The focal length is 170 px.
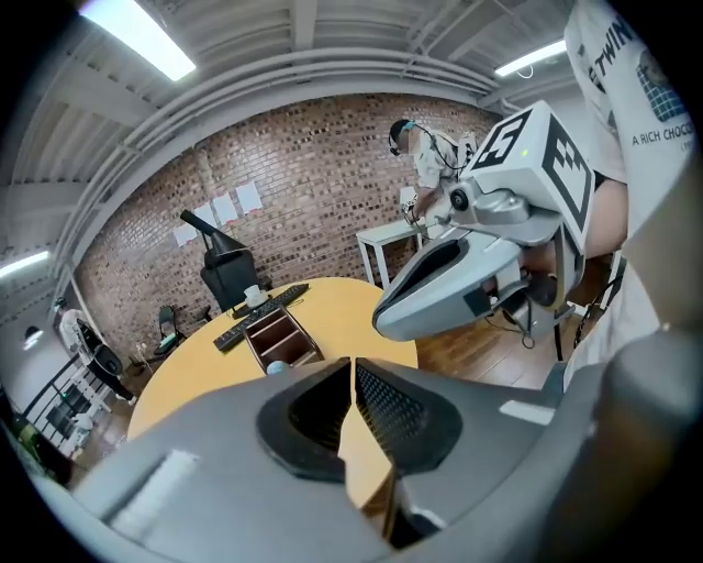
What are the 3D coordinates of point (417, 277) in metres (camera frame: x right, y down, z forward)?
(0.053, -0.001, 0.126)

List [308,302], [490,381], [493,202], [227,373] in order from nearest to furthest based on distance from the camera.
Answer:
[493,202] → [227,373] → [308,302] → [490,381]

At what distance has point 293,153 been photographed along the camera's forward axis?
1437 mm

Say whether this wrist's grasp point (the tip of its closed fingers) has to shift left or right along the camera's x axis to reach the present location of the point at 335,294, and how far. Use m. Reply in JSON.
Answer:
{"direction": "left", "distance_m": 0.066}

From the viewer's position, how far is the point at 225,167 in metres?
1.30

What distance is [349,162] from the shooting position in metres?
1.59

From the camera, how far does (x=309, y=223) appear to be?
1717mm

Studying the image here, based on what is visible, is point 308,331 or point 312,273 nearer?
point 308,331

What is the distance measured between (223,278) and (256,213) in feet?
2.46

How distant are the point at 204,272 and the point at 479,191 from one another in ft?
6.02

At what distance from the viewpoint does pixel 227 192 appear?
1402mm

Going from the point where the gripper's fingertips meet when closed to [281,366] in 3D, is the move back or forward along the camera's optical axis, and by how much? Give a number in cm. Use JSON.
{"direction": "forward", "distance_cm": 12.6}

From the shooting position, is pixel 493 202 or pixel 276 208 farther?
pixel 276 208

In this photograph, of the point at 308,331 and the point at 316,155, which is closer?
the point at 308,331

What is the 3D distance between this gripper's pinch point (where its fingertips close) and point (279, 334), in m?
0.29

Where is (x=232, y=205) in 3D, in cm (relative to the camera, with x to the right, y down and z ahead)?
(-126.3, -79.1, 145.7)

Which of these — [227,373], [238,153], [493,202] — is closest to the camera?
[493,202]

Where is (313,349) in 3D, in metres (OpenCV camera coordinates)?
(-0.070, 0.130, 0.291)

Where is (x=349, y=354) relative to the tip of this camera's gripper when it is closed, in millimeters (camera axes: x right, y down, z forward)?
(-11, 108, 227)

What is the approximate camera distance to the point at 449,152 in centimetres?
65.8

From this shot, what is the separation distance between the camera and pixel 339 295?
605 mm

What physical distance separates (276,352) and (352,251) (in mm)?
1710

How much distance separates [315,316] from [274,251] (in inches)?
57.90

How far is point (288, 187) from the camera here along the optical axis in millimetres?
1544

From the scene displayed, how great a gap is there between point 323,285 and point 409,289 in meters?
0.64

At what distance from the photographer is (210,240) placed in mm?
1512

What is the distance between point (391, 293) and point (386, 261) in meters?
2.00
